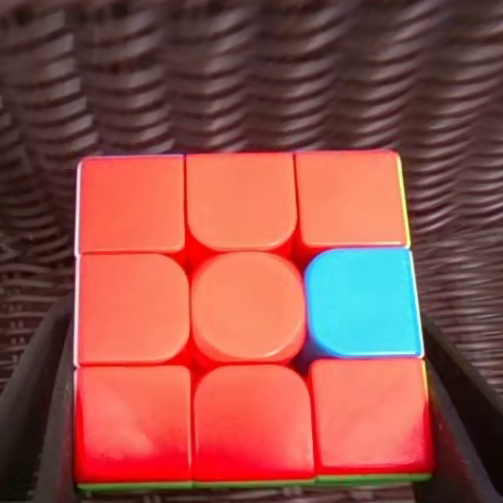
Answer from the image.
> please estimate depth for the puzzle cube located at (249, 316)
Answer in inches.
4.2 inches.
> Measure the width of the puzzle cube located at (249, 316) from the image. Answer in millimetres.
20 millimetres.
